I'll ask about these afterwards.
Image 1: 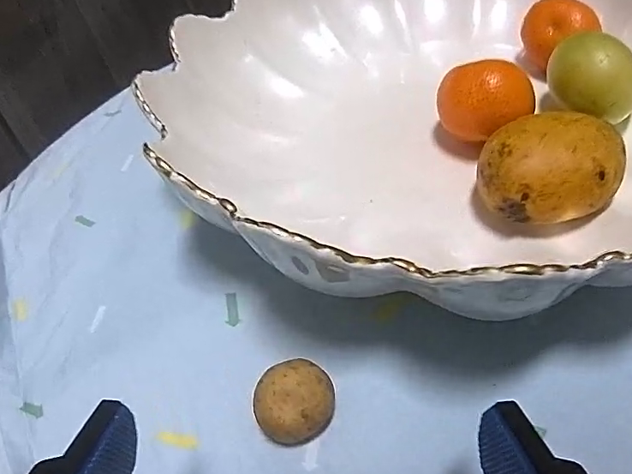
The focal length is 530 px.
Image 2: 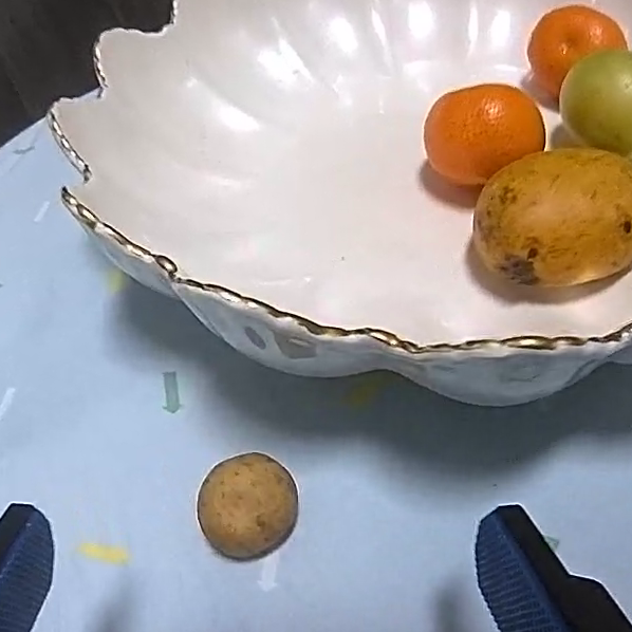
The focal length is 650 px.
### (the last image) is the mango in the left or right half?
right

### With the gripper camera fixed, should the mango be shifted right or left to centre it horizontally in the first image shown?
left

